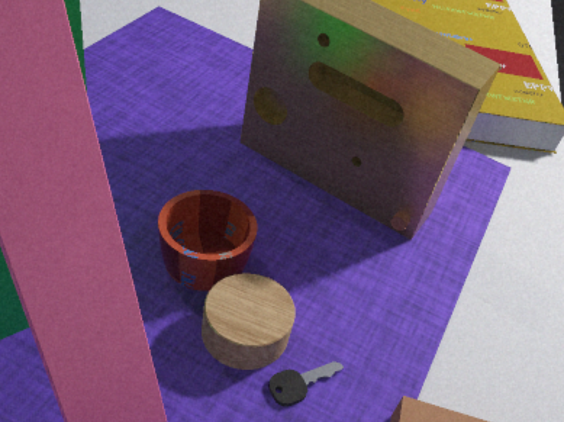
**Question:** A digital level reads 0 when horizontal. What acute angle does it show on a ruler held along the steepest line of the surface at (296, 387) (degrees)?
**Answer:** 0 degrees

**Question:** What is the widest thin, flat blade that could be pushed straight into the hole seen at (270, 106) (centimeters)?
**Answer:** 2.6 centimeters

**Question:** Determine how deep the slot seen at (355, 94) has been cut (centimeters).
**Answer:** 1.9 centimeters

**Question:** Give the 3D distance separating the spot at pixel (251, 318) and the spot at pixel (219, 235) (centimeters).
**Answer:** 7.8 centimeters

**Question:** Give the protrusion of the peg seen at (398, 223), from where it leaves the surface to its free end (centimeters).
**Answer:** 0.8 centimeters

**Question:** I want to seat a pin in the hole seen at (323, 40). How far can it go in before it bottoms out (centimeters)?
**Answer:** 0.9 centimeters

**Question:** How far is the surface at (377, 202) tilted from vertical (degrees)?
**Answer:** 0 degrees

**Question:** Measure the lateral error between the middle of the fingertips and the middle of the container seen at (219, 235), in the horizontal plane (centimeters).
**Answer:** 18.4 centimeters

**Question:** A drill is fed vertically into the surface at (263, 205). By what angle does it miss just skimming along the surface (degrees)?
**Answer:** 90 degrees

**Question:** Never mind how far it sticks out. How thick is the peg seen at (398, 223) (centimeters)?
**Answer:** 1.1 centimeters

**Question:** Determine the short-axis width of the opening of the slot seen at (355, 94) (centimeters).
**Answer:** 1.8 centimeters

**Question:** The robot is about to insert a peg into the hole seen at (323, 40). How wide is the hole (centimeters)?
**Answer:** 0.8 centimeters

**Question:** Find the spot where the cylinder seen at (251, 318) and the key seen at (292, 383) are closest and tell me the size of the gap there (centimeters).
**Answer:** 0.7 centimeters

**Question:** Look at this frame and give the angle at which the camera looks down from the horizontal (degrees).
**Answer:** 44 degrees

